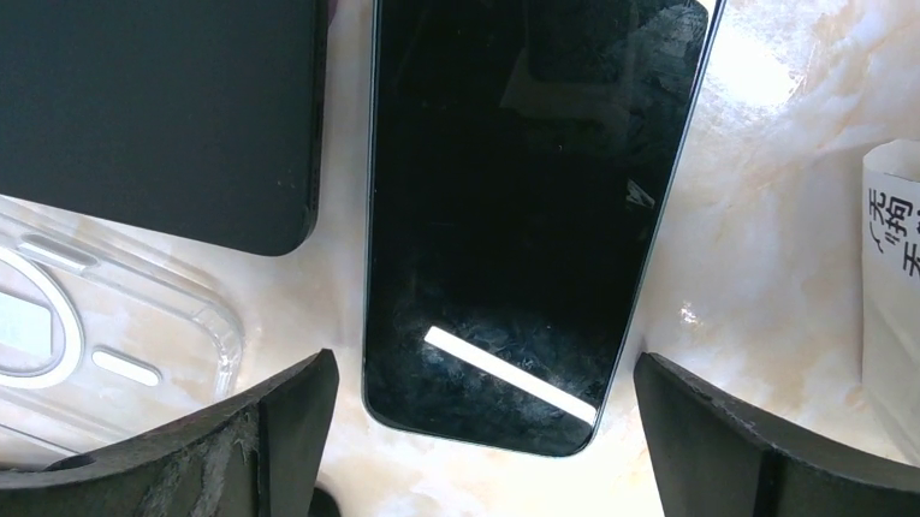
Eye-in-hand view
Operator: For this frame, decide whether the end effector is aligned with the dark phone at column 156, row 96 to within 4 centimetres. Answer yes or no.
Robot: No
Operator: Compute the depth of the dark phone at column 156, row 96 in camera coordinates. Give it in centimetres. Roughly is fine.
Robot: 12 centimetres
